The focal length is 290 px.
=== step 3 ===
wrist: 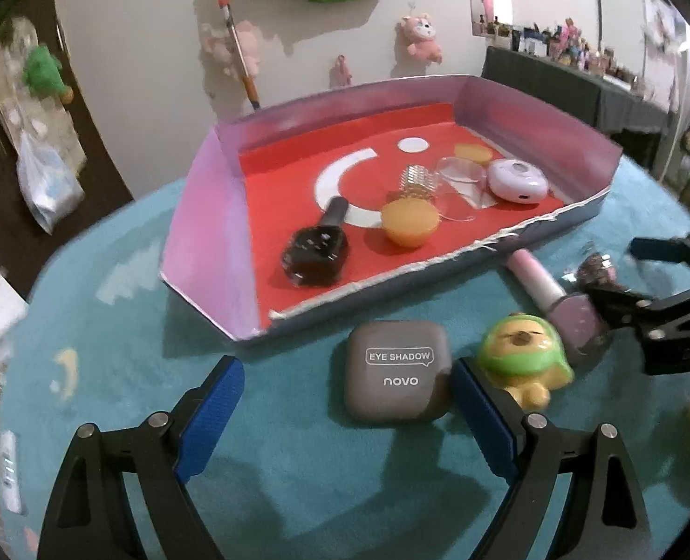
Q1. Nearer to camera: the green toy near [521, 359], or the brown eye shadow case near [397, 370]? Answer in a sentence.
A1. It looks like the green toy is nearer.

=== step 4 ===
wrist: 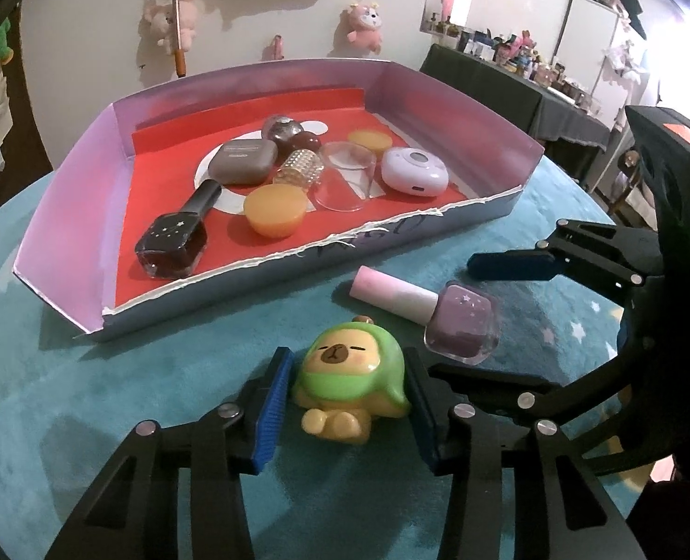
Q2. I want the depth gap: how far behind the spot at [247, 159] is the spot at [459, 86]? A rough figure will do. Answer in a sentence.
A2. It's 84 cm deeper.

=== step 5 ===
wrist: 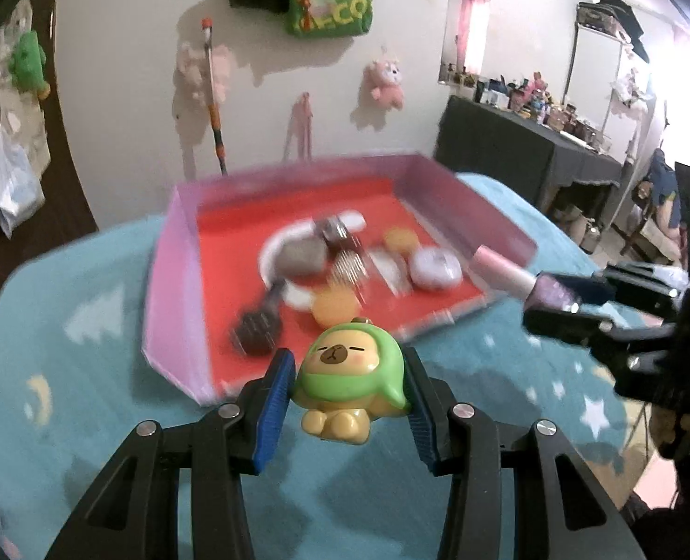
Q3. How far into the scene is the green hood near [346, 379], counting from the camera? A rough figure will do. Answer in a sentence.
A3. Its depth is about 9 cm.

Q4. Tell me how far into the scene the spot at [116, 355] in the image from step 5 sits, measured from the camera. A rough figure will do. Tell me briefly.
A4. 19 cm from the camera.

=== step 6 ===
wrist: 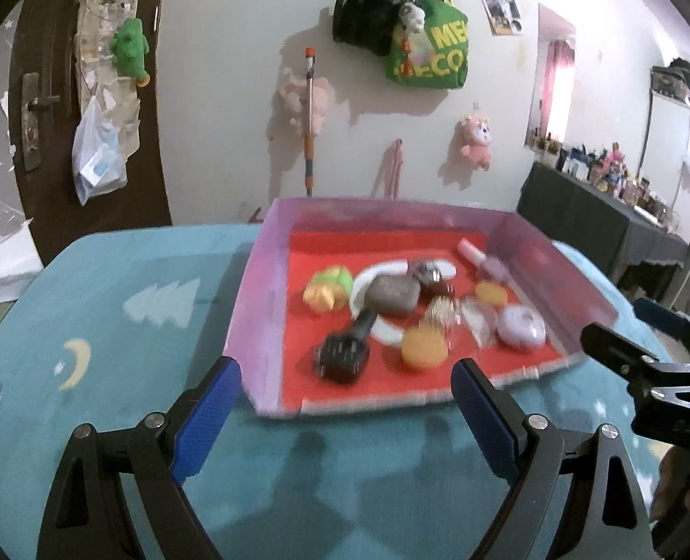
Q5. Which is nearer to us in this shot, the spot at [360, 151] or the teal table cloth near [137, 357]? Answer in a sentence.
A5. The teal table cloth near [137, 357] is in front.

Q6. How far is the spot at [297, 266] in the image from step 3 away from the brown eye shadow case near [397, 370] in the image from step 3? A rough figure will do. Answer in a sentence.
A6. They're about 8 cm apart.

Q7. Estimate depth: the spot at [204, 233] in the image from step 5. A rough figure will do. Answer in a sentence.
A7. I'd say 30 cm.

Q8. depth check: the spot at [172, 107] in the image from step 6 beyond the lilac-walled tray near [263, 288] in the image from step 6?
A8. Yes.

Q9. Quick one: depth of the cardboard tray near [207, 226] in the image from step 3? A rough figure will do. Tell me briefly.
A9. Somewhere near 17 cm.

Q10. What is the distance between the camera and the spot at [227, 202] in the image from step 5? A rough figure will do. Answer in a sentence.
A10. It's 30 cm away.

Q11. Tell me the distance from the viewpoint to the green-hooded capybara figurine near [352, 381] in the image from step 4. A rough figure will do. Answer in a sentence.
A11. It's 9 cm away.

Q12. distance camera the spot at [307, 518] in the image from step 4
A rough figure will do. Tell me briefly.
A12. About 8 cm.

